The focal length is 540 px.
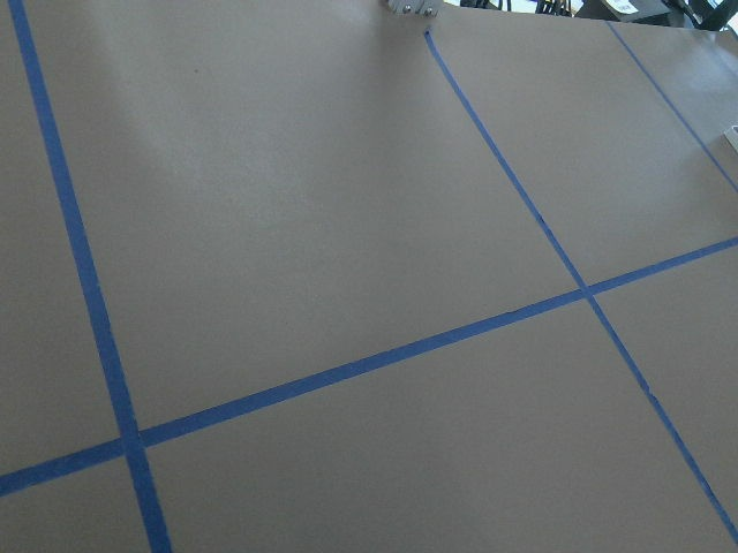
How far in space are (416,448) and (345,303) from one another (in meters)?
0.112

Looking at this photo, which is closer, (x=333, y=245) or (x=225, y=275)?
(x=225, y=275)

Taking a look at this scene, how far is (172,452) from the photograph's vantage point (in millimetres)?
298

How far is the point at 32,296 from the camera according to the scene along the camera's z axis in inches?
12.20

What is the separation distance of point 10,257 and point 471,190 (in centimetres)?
37.0

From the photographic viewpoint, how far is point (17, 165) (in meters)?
0.346

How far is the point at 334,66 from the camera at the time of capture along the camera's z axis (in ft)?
1.709

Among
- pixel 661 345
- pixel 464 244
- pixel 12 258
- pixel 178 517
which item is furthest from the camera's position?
pixel 661 345

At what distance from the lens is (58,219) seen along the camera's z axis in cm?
33.8

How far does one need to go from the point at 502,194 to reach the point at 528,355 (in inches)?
6.72

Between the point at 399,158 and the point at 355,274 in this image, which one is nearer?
the point at 355,274

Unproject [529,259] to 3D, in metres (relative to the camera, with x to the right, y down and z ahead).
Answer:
(0.147, -0.018, 0.493)

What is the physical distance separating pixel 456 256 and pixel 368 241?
81mm

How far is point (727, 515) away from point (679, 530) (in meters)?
0.060

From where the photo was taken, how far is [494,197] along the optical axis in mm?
517

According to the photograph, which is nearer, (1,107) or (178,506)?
(178,506)

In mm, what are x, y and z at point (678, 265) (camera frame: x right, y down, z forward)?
(335, -15, 581)

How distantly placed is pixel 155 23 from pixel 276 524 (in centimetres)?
41.0

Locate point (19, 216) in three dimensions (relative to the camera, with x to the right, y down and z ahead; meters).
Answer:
(-0.216, -0.039, 0.330)

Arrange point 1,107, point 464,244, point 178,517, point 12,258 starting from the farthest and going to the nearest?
point 464,244 → point 1,107 → point 12,258 → point 178,517

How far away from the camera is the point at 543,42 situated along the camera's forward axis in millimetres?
719

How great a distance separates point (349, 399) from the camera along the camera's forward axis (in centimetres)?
35.5

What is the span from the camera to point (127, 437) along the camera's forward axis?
0.293m
